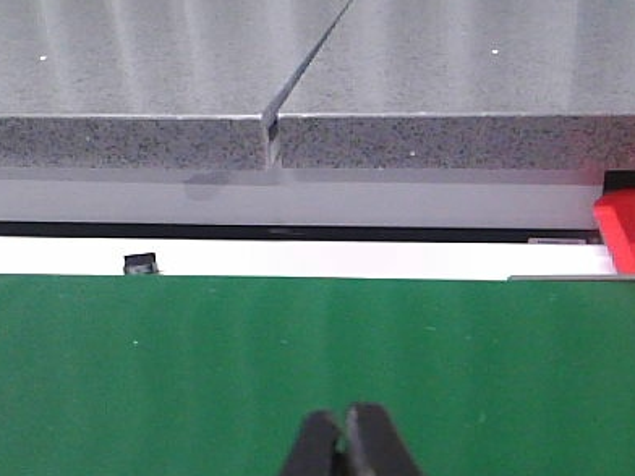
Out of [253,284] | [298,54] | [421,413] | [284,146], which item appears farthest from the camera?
[298,54]

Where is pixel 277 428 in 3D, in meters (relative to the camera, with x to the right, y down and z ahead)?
(-0.014, 0.069, 0.287)

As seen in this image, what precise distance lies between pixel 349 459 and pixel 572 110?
44.6 centimetres

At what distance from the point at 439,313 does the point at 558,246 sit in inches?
8.82

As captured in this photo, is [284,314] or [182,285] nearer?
[284,314]

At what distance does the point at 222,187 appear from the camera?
0.569m

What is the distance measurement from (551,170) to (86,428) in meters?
0.348

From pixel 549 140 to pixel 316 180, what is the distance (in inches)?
6.21

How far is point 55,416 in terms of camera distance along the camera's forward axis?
30.1 cm

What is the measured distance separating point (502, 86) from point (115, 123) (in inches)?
10.50

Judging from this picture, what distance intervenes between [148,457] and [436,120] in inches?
12.13

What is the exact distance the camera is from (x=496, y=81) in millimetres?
565

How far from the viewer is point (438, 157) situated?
522mm

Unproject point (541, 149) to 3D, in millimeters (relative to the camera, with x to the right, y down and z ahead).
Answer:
(143, -56, 508)

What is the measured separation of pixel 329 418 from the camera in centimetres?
10.8

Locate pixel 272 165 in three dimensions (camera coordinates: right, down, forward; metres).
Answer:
(-0.030, -0.049, 0.542)

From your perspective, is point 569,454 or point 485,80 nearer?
point 569,454

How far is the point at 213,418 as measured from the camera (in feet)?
0.963

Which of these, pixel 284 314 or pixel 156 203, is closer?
pixel 284 314

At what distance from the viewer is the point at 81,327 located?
35.4 cm

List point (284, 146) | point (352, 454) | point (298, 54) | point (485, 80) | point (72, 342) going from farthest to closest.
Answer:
point (298, 54) → point (485, 80) → point (284, 146) → point (72, 342) → point (352, 454)

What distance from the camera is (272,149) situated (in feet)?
1.763

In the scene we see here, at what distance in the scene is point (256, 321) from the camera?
1.150 ft
